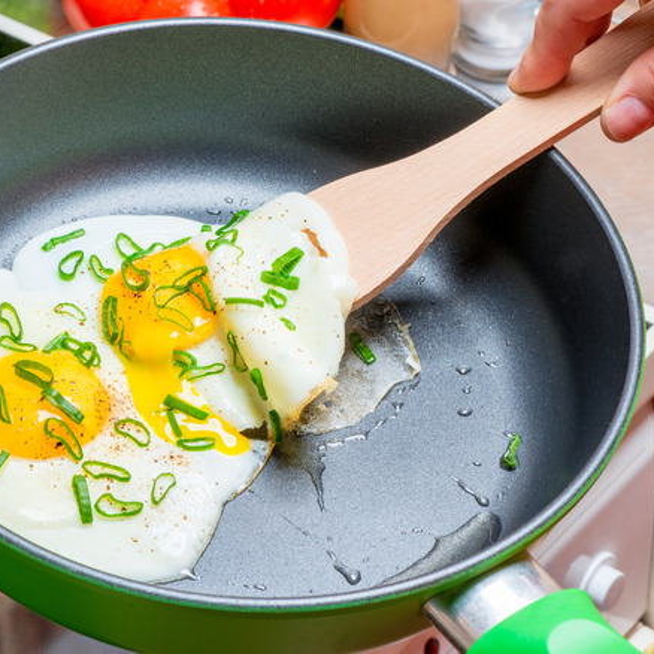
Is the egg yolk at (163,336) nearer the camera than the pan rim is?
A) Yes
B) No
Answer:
B) No
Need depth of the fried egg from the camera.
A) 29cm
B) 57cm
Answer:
B) 57cm
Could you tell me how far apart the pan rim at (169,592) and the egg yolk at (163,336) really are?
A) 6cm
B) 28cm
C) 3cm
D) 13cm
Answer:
D) 13cm
